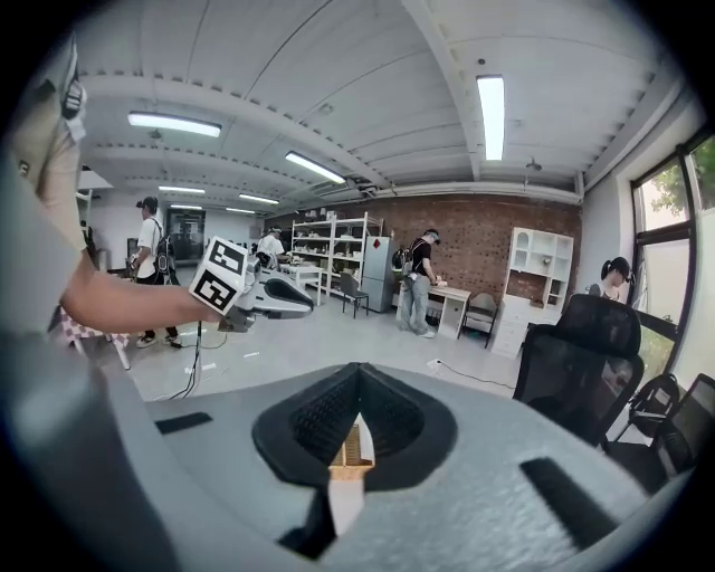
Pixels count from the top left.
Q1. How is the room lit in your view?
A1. It is brightly lit by long ceiling lights, with daylight also coming through the windows on the right.

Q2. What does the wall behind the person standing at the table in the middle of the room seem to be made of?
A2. Brick

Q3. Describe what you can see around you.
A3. I'm in a bright indoor workspace with a pale ceiling, a glossy floor and several people standing around the room, some at tables. There are shelves, a refrigerator, a white cabinet and several chairs, with large windows on the right. A gripper is close to the camera, and an arm on the left reaches toward another device that carries black-and-white square markers.

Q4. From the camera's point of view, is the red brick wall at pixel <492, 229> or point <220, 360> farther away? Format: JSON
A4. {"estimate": "red brick wall at pixel <492, 229>"}

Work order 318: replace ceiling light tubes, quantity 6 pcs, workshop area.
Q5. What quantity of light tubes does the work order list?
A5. 6 pcs

